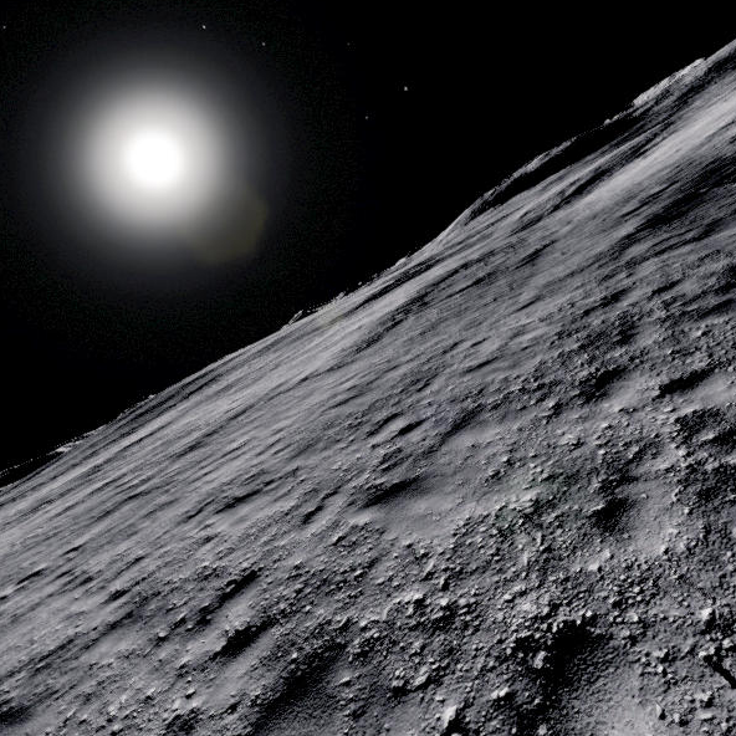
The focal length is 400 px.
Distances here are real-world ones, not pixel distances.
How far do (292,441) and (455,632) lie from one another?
294 inches

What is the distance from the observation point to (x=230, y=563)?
6027 millimetres

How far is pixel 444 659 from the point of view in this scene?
3.08 metres

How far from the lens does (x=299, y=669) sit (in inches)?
144

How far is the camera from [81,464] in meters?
46.1

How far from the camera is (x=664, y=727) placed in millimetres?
2144

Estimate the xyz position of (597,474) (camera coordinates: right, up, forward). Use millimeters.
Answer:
(2351, -1084, 4050)

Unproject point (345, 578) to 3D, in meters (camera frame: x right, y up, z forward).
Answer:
(-0.25, -2.32, 4.45)

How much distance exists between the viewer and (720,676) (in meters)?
2.21

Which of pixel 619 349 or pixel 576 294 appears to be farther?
pixel 576 294

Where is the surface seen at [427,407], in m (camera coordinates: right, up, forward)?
(1.19, -0.78, 7.95)

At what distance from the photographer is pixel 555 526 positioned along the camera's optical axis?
3.70 m

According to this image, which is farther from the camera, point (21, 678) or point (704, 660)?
point (21, 678)

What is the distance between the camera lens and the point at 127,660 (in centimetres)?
507

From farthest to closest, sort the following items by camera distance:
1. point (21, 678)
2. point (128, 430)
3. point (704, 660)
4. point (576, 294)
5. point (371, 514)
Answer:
point (128, 430)
point (576, 294)
point (21, 678)
point (371, 514)
point (704, 660)

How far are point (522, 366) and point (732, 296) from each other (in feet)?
10.9

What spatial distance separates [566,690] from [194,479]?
11386mm

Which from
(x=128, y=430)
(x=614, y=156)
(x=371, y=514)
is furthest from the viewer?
(x=128, y=430)

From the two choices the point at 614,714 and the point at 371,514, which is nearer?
the point at 614,714

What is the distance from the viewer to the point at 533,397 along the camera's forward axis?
6.21 m

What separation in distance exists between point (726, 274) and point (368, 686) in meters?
8.62

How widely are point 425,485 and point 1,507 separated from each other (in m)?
57.0

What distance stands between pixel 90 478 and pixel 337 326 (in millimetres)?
21705
